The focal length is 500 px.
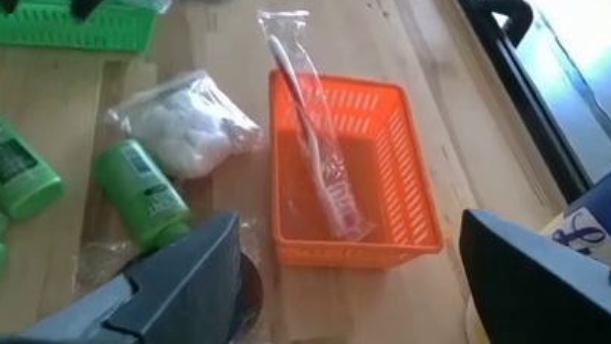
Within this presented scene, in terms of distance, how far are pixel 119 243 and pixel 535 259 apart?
299mm

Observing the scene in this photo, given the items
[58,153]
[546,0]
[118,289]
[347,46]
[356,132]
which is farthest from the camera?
[546,0]

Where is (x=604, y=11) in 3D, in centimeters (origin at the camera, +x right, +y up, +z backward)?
(156.1, 83.8, -249.3)

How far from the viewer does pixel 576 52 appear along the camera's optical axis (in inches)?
86.15

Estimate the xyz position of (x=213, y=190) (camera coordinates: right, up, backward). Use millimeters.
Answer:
(-68, -13, -369)

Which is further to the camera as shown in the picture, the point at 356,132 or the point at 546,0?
the point at 546,0

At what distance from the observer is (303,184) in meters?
0.386

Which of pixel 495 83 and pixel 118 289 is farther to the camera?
pixel 495 83

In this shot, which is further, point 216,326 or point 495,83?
point 495,83

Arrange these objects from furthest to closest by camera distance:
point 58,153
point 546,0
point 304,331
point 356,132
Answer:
point 546,0 → point 356,132 → point 58,153 → point 304,331

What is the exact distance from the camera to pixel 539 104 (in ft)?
1.631

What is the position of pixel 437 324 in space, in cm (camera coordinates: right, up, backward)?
(9.2, -10.6, -35.0)

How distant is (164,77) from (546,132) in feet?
1.196

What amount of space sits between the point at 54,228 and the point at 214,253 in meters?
0.285

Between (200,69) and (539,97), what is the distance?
13.49 inches

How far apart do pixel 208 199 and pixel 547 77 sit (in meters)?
2.027

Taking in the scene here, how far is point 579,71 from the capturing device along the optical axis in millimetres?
2106

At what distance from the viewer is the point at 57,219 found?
12.96 inches

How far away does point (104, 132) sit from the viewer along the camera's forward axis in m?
0.377

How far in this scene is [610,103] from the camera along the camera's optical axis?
2009 mm

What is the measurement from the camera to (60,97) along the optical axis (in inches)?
15.17

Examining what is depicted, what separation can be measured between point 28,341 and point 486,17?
24.30 inches

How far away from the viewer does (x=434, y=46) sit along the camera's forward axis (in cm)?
54.0
